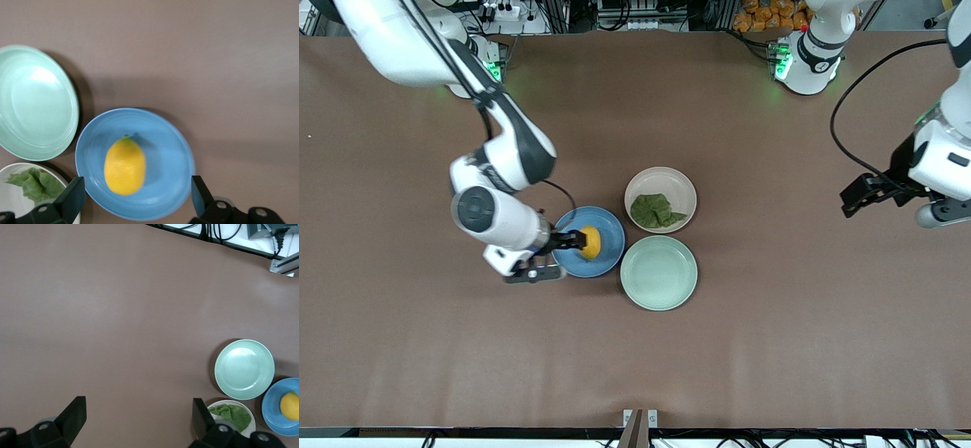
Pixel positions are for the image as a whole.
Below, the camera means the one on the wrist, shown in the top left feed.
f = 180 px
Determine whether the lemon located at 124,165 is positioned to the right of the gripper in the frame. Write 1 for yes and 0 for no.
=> 0
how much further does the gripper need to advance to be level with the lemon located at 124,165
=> The lemon located at 124,165 lies ahead of the gripper tips, along the gripper axis, by 9.1 centimetres.
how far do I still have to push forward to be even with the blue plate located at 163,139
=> Along where the gripper points, the separation between its tips and the blue plate located at 163,139 is 12.3 centimetres.
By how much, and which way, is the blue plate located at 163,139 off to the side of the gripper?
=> Compared with the fingertips, the blue plate located at 163,139 sits off to the side by 3.3 centimetres right.
